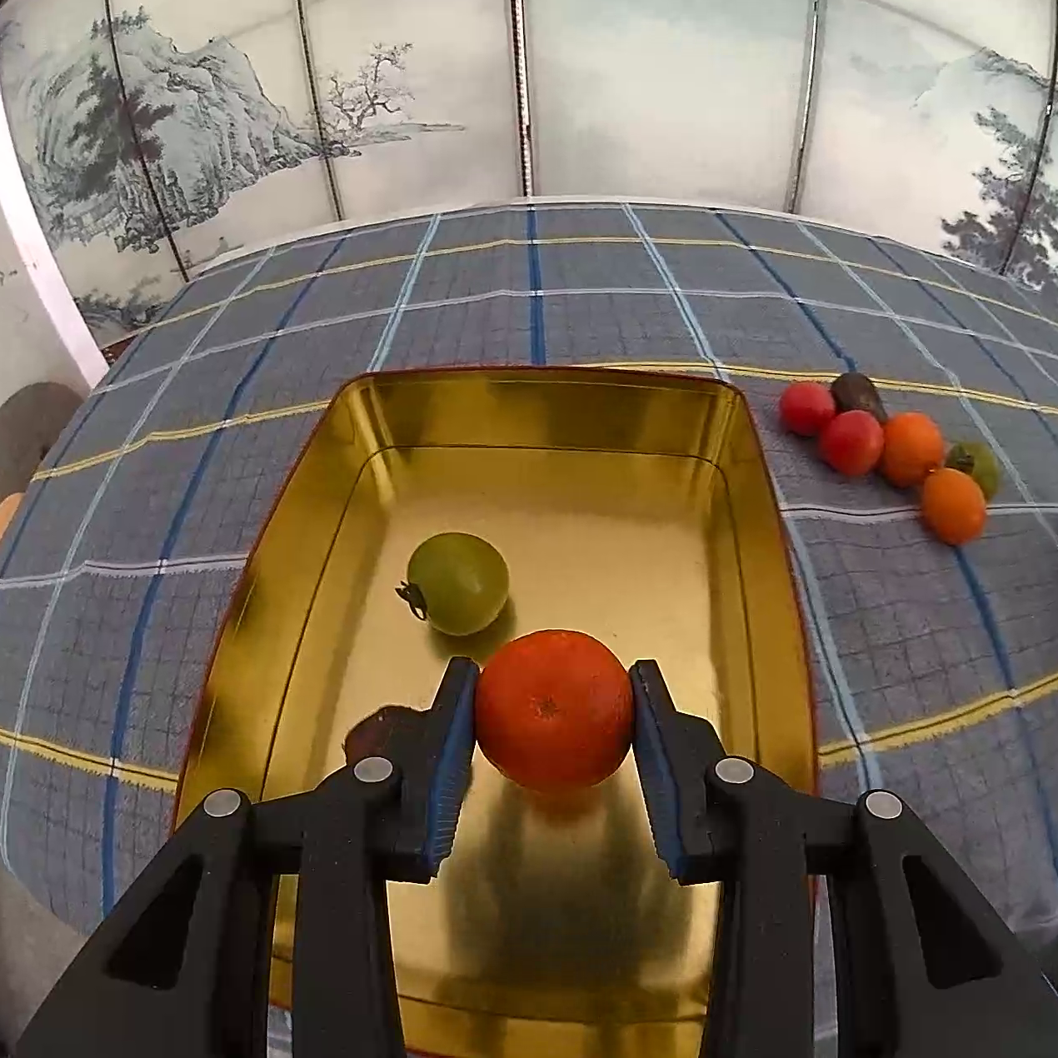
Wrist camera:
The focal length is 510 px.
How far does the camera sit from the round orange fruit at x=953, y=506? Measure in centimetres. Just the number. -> 19.0
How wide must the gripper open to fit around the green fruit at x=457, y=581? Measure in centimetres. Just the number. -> 3.6
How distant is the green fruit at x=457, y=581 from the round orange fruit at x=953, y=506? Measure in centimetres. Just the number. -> 22.8
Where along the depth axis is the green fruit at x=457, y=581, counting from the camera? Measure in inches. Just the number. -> 6.6
